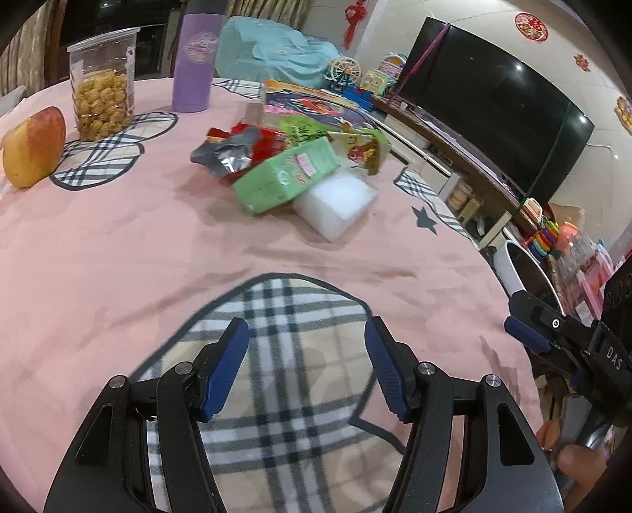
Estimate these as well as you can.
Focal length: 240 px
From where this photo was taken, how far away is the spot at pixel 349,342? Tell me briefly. The distance between the lens and the spot at pixel 349,342 is 5.6 inches.
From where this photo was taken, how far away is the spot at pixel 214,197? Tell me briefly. The distance between the lens and the spot at pixel 214,197 is 7.3 inches.
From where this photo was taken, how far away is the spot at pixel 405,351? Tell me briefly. The distance between the lens and the spot at pixel 405,351 is 3.4 inches.
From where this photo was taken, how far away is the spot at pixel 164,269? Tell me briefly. The distance between the lens and the spot at pixel 164,269 is 5.3 inches.
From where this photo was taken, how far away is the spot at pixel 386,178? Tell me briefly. The distance between the lens and the spot at pixel 386,178 is 11.7 inches.
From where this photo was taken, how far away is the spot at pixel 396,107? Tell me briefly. The distance between the lens and the spot at pixel 396,107 is 47.8 inches.
